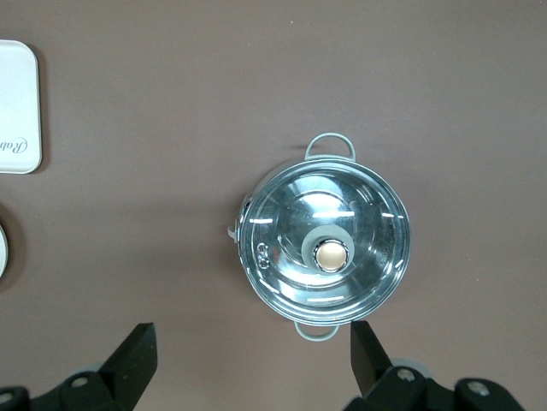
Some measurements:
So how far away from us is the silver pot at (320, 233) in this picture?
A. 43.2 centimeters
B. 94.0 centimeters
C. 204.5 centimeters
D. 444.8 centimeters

A

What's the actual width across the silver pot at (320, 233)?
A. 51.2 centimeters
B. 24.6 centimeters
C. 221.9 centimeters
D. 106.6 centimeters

B

